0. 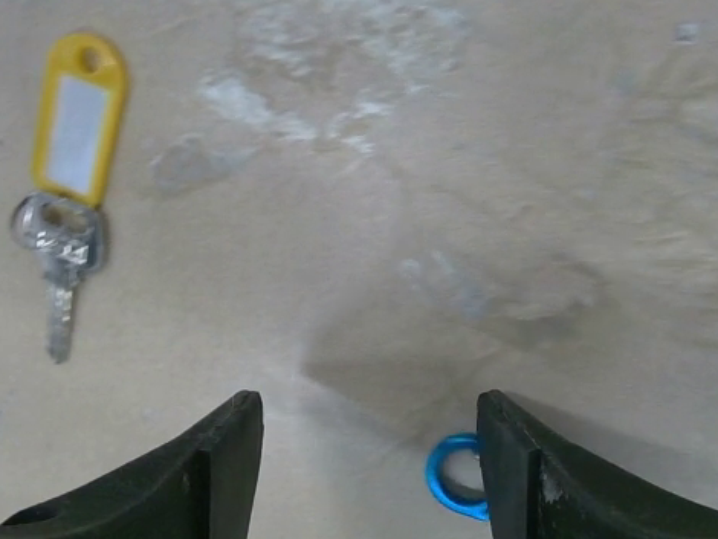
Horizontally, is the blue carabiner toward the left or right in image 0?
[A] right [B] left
[A] right
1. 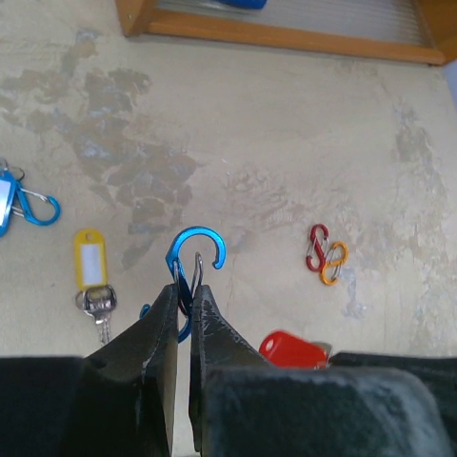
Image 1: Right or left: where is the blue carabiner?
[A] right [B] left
[B] left
